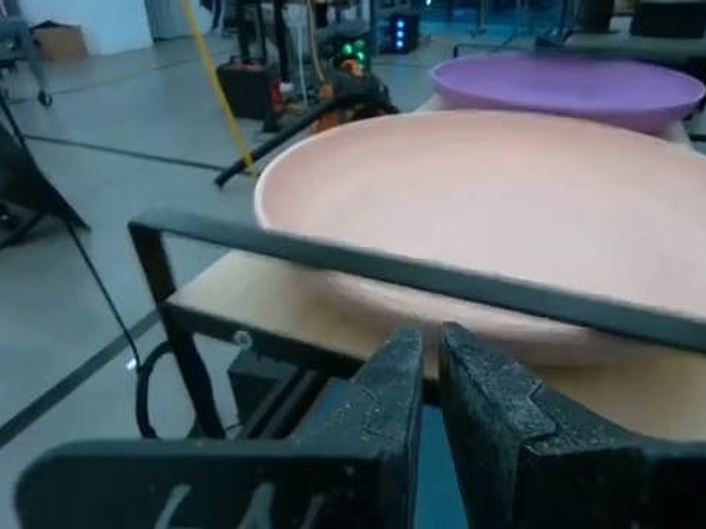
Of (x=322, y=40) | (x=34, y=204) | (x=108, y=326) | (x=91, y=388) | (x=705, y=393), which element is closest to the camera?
(x=705, y=393)

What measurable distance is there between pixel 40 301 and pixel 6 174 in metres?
0.655

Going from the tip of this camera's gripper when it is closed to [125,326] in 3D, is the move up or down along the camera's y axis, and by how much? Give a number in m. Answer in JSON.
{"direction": "down", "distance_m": 0.190}

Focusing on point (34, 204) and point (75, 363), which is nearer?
point (75, 363)

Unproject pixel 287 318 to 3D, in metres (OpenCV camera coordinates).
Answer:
(-0.020, 0.017, 0.152)

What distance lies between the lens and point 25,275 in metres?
1.933

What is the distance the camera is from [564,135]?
9.00 inches

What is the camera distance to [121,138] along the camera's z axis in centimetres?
326.1

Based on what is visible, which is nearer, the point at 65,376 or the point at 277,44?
the point at 65,376

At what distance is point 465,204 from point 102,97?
4.637 meters

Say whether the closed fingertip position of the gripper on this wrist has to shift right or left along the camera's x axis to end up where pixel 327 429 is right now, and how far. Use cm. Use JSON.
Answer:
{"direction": "left", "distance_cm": 2.2}

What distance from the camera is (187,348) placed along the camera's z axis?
179 mm

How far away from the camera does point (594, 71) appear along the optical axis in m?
0.368

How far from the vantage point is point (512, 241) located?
20.7cm

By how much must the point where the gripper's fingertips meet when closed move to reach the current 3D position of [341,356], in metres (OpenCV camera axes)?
(-0.021, 0.007, 0.032)

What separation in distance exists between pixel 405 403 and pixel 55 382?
166.4cm

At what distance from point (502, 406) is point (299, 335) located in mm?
89

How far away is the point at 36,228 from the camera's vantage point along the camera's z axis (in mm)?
2254

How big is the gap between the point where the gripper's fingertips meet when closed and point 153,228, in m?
0.092

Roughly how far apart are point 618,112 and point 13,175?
2.377 m

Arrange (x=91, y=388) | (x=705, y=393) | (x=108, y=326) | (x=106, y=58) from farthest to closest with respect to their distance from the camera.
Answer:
(x=106, y=58), (x=108, y=326), (x=91, y=388), (x=705, y=393)

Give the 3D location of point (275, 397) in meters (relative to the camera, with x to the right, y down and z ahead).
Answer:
(-0.045, 0.080, 0.288)

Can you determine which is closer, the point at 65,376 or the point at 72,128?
the point at 65,376

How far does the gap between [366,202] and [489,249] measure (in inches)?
2.47

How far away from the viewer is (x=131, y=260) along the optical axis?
1996 mm

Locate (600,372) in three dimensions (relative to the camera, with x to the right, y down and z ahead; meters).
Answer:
(0.069, 0.030, 0.126)

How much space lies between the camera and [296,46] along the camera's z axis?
3.411 metres
